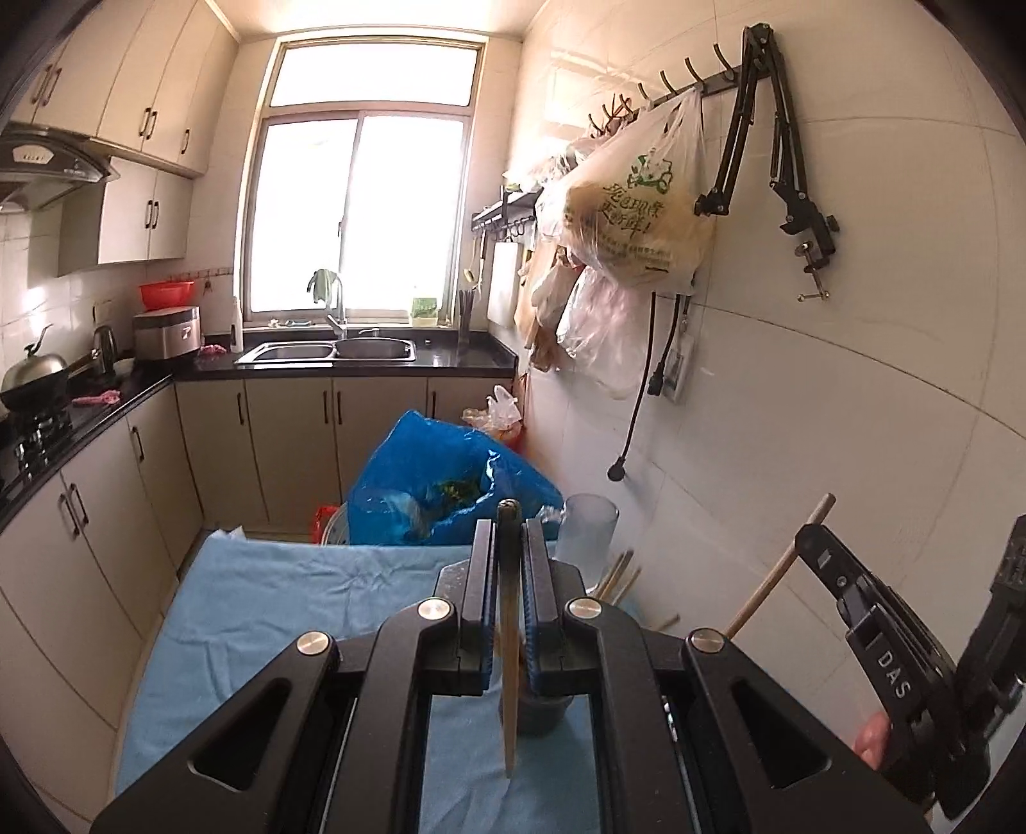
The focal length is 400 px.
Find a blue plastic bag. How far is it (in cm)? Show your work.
Position in the image: (433, 479)
Edges: (358, 478), (545, 478)
Size in the image = 545 - 358 = 187 px
Actual size ≈ 41.7 cm
Depth = focal length × actual size / size in the image = 400 × 41.7 / 187 = 89.2 cm
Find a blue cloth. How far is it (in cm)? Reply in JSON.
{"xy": [247, 598], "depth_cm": 44.6}
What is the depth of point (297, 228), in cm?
163.3
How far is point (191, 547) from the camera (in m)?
1.268
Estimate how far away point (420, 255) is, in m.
1.856
